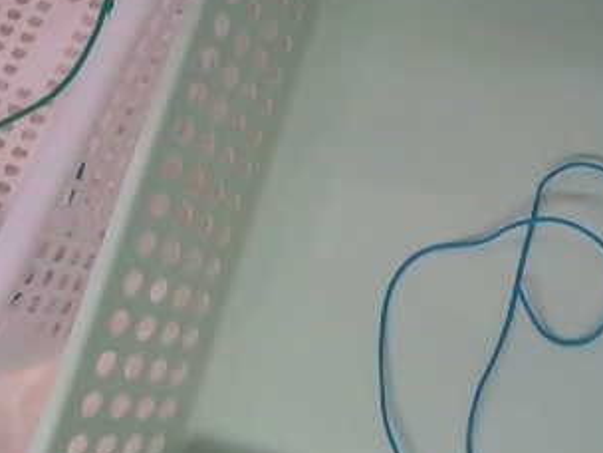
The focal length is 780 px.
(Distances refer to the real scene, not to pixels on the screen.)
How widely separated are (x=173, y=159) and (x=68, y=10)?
167 mm

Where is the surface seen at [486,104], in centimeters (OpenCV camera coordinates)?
(7.9, -5.2, 32.6)

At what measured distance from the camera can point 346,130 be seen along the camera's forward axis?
13.67 inches

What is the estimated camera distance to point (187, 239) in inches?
12.30

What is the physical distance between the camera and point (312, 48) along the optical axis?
1.190 feet

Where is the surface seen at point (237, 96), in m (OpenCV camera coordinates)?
(-0.025, -0.053, 0.322)

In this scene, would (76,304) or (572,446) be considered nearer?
(572,446)

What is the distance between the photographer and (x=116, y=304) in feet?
0.933

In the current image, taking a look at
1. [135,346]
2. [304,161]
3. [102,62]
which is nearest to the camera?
[102,62]

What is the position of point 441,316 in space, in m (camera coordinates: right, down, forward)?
(0.056, 0.036, 0.311)

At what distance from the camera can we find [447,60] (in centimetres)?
33.8

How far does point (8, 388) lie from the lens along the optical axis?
0.382 metres

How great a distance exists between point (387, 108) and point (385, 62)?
0.073 ft

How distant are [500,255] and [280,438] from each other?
0.116 m

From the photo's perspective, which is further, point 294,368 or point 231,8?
point 294,368

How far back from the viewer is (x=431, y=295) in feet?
1.034

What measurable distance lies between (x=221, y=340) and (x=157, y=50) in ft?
0.412

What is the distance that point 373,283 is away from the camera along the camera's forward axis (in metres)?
0.326

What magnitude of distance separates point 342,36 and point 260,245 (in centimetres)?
10.3

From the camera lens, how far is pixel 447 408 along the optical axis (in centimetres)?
30.2

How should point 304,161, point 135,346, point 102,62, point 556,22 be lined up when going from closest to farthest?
point 102,62 → point 135,346 → point 556,22 → point 304,161

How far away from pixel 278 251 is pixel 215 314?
38 mm

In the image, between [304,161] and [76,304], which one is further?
[304,161]
